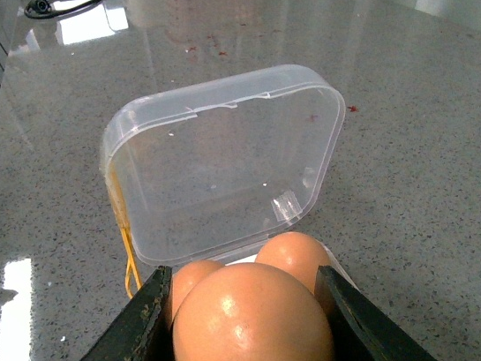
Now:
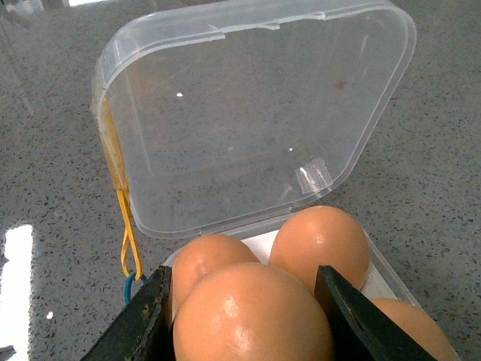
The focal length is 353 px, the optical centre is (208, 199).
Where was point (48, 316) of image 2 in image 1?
[62, 339]
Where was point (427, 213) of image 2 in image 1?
[391, 231]
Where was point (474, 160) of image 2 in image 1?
[432, 182]
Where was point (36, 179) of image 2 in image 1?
[45, 217]
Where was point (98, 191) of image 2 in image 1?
[101, 225]
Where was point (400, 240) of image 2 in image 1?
[368, 257]
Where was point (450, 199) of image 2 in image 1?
[411, 219]
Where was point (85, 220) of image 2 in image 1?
[90, 252]
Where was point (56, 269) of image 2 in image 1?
[67, 297]
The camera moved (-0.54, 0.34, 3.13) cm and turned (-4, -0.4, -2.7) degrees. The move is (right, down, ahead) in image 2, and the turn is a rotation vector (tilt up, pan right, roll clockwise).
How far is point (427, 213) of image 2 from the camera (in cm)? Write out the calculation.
Match in image 1: (391, 231)
Lens distortion: small
With the camera's turn undone = (391, 231) rotated by (4, 0.4, 2.7) degrees = (392, 215)
Disparity in x = 392 - 427 = -35 px
Pixels from centre = 392 - 208 = 184 px
Depth = (focal length · move right - pixels from centre · move ahead) / disparity = (353 · (-0.54) - 184 · 3.13) / (-35) = (-190.62 - 575.92) / (-35) = -766.54 / (-35) = 21.9 cm
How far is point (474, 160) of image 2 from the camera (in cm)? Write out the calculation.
Match in image 1: (432, 182)
Lens distortion: small
With the camera's turn undone = (432, 182) rotated by (4, 0.4, 2.7) degrees = (438, 168)
Disparity in x = 438 - 474 = -36 px
Pixels from centre = 438 - 208 = 230 px
Depth = (focal length · move right - pixels from centre · move ahead) / disparity = (353 · (-0.54) - 230 · 3.13) / (-36) = (-190.62 - 719.9) / (-36) = -910.52 / (-36) = 25.3 cm
